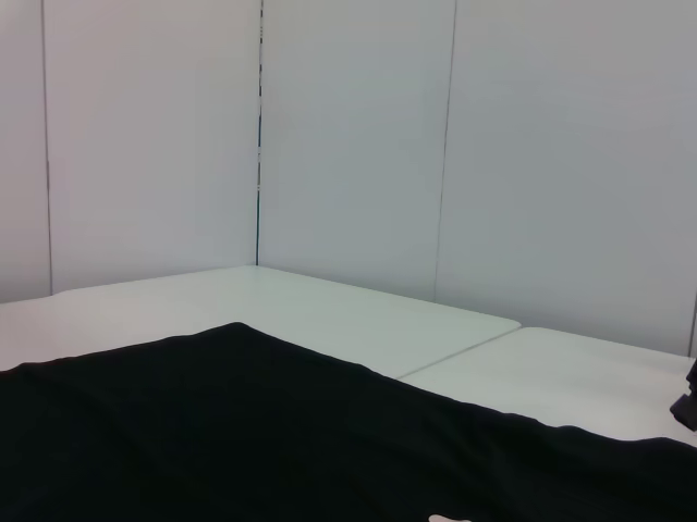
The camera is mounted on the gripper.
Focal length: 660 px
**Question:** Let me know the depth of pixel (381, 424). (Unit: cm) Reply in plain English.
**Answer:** Relative to the camera, pixel (381, 424) sits at a depth of 58.8 centimeters.

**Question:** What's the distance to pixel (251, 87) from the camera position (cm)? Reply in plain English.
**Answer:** In this image, the depth of pixel (251, 87) is roughly 123.0 centimeters.

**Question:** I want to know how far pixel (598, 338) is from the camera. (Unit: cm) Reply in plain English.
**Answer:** Seen from the camera, pixel (598, 338) lies at a depth of 95.2 centimeters.

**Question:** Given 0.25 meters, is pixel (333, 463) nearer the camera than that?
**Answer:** No

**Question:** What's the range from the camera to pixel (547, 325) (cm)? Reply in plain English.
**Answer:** The camera sees pixel (547, 325) at a depth of 99.6 centimeters.

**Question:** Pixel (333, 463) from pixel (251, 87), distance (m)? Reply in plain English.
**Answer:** The 3D distance between pixel (333, 463) and pixel (251, 87) comes to 0.880 meters.

